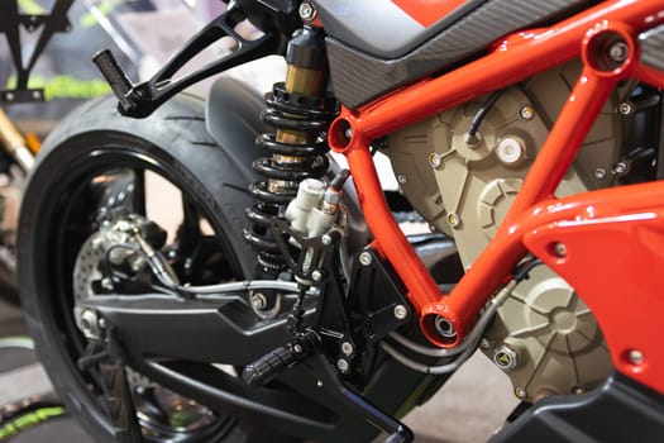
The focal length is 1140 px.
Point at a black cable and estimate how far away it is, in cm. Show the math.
Position in the image: (482, 115)
Edge pixels: (467, 141), (498, 90)
Size in pixels = sqrt((498 - 467)^2 + (141 - 90)^2) = 60 px
Actual size: about 5.7 cm
Depth = focal length * actual size / size in pixels = 1140 * 5.7 / 60 = 108.3 cm
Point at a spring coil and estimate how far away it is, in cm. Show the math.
Position in the image: (286, 162)
Edge pixels: (258, 261), (306, 95)
Size in pixels = sqrt((306 - 258)^2 + (261 - 95)^2) = 173 px
Actual size: about 19.0 cm
Depth = focal length * actual size / size in pixels = 1140 * 19.0 / 173 = 125.2 cm
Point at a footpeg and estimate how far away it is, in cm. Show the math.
Position in the image: (276, 361)
Edge pixels: (244, 381), (310, 341)
Size in pixels = sqrt((310 - 244)^2 + (381 - 341)^2) = 77 px
Actual size: about 8.3 cm
Depth = focal length * actual size / size in pixels = 1140 * 8.3 / 77 = 122.9 cm
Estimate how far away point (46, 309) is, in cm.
166.5
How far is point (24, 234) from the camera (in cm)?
164.6
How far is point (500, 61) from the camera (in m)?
1.045
